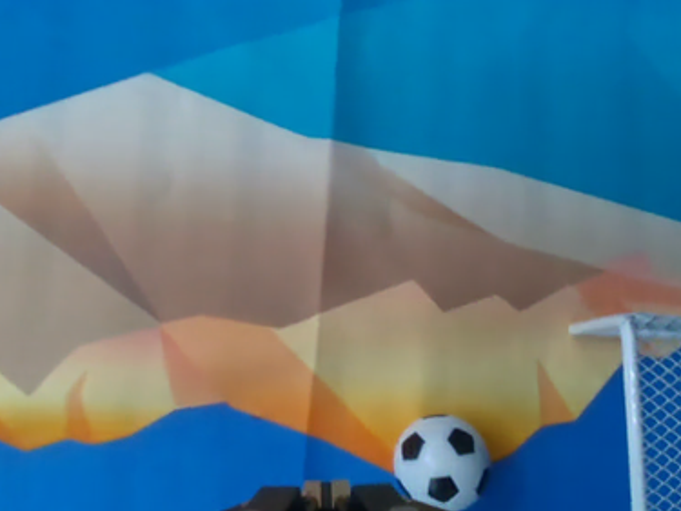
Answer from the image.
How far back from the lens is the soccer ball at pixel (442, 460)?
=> It's roughly 27.5 centimetres from the lens.
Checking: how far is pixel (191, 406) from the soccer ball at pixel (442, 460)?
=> About 9.5 centimetres.
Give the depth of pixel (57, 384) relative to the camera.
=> The camera is 30.2 centimetres from pixel (57, 384).
